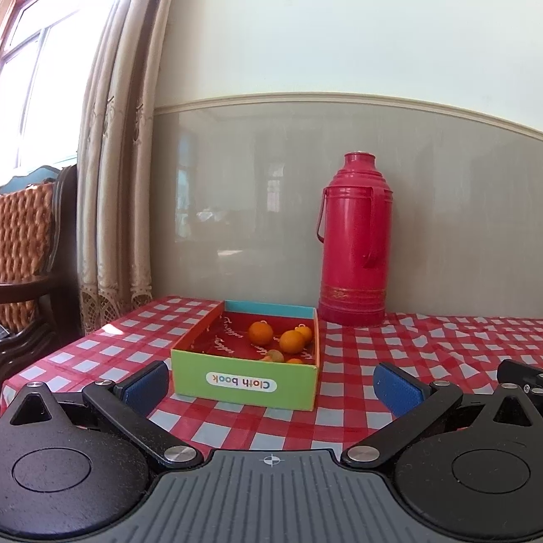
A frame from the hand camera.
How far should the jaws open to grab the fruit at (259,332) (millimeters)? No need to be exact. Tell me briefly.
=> Somewhere near 41 mm.
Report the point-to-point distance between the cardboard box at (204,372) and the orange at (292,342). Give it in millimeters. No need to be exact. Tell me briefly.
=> roughly 178 mm
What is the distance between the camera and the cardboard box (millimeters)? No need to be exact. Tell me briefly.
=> It's 334 mm away.
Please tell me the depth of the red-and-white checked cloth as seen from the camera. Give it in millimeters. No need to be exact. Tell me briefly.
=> Estimated at 488 mm.
